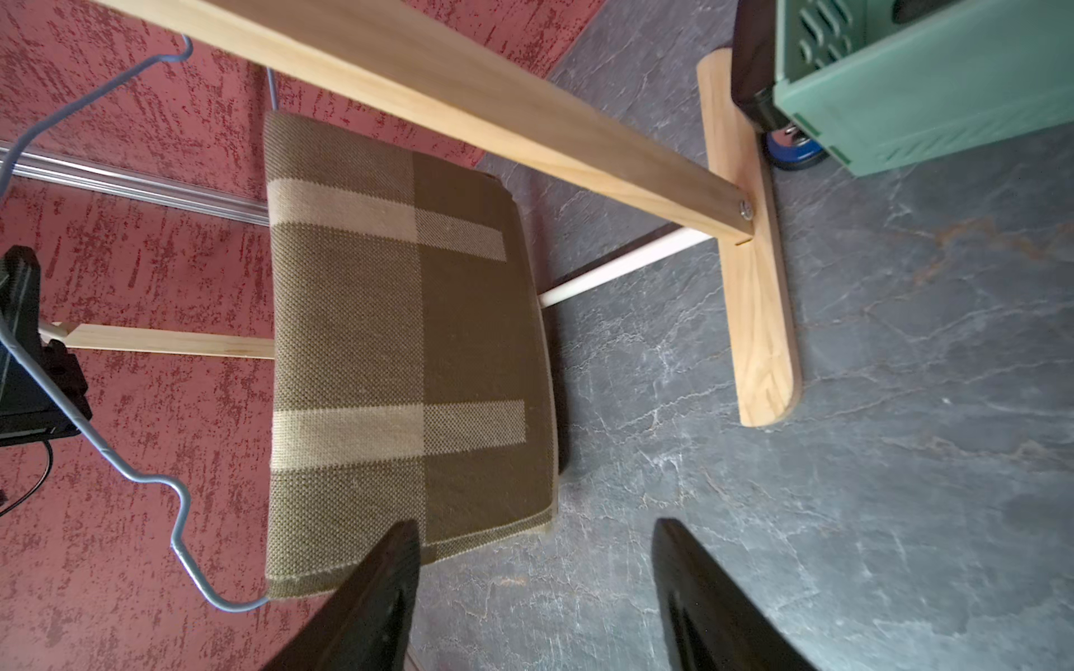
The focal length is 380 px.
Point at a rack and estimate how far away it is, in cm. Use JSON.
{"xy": [464, 112], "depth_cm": 11.9}
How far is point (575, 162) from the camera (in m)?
0.146
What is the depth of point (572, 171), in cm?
15.3
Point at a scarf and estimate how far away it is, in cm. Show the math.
Position in the image: (406, 348)
Endpoints: (276, 354), (547, 352)
Size in the image = sqrt((547 - 276)**2 + (354 - 352)**2) = 271 px
Real size ~ 18.8 cm
Distance = focal length * real size / size in the image = 380 * 18.8 / 271 = 26.4 cm
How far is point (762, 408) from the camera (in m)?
0.206
